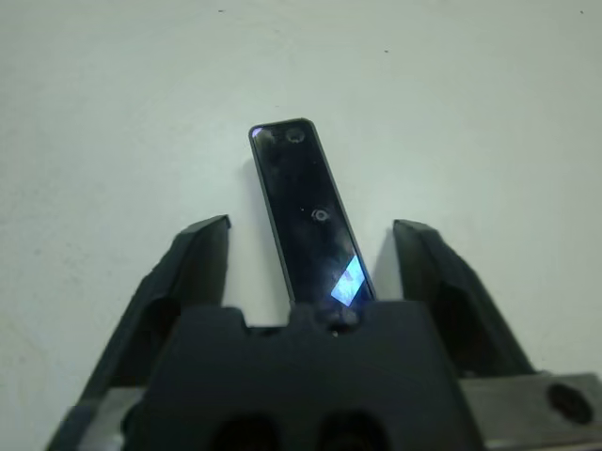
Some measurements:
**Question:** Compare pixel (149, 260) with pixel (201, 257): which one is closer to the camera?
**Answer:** pixel (201, 257)

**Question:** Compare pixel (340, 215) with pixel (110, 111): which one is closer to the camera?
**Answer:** pixel (340, 215)

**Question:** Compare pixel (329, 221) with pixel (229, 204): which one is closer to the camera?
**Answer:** pixel (329, 221)

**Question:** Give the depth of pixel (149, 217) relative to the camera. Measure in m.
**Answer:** 0.13m

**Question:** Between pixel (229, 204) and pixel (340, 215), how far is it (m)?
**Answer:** 0.05m

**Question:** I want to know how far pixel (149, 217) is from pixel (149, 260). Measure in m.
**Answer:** 0.02m

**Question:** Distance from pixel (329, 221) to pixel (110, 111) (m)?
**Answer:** 0.13m

